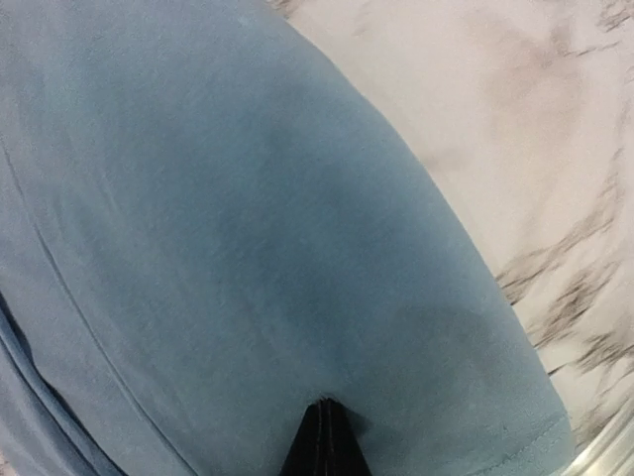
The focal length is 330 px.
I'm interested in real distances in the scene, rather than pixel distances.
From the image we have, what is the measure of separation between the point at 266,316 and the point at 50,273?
0.259ft

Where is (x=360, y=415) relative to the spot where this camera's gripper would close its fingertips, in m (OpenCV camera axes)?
(0.010, -0.003, -0.003)

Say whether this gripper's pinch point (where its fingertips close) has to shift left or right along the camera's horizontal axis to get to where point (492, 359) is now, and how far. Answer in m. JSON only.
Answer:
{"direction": "right", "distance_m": 0.050}

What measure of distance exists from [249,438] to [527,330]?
0.095 metres

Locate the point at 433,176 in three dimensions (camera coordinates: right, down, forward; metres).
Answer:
(0.031, -0.019, 0.088)

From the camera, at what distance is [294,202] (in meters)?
0.086

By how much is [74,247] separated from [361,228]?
9.2 centimetres

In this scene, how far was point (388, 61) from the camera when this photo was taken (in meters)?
0.086

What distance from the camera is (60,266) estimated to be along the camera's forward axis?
0.089 meters

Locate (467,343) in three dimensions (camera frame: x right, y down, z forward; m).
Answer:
(0.042, 0.029, 0.088)

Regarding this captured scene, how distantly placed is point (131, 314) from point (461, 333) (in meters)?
0.100

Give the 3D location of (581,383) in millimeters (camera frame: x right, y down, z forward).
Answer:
(95, 51, 91)

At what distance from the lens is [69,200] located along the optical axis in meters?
0.089

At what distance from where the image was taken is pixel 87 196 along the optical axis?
0.295ft

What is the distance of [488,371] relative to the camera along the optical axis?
0.088m

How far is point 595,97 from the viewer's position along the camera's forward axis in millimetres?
83

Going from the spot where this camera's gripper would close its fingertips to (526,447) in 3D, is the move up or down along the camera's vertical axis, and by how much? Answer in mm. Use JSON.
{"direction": "down", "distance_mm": 20}

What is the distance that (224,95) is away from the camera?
8.6 centimetres

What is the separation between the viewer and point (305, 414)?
8.3 cm

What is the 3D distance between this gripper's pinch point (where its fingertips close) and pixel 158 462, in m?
0.068

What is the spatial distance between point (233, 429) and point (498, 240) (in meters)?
0.100
